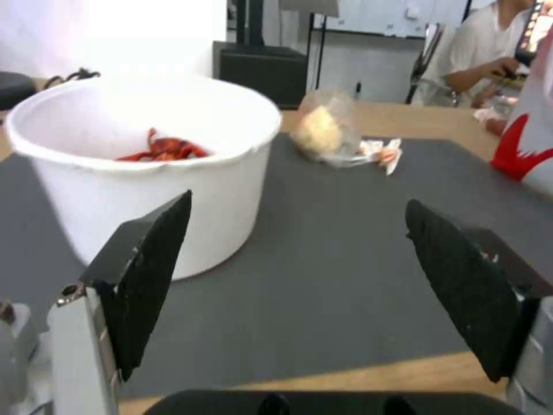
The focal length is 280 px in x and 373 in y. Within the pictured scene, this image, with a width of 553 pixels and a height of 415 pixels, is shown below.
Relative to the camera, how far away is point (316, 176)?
409 mm

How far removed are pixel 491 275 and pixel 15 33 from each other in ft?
2.98

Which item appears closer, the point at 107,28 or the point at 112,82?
the point at 112,82

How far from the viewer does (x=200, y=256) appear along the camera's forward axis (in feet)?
0.75

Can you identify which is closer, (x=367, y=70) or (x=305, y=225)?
(x=305, y=225)

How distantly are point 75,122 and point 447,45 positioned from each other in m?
2.37

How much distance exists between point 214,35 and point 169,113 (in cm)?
42.4

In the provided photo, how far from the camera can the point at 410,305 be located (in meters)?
0.25

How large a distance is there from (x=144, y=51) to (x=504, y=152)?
0.79 m

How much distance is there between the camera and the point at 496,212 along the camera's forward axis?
0.39 m

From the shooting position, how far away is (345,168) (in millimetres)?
436

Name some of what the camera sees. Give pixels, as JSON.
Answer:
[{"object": "bowl", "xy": [144, 168]}]

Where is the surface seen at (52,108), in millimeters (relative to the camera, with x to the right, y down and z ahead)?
(-201, -68, 249)

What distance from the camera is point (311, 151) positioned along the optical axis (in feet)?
1.42

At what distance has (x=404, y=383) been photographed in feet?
0.65

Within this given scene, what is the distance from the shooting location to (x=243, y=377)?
0.618 feet

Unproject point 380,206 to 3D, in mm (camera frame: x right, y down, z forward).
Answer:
(137, -3, 365)

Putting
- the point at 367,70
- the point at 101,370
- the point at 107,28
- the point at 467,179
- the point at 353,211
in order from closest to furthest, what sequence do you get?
the point at 101,370 → the point at 353,211 → the point at 467,179 → the point at 107,28 → the point at 367,70
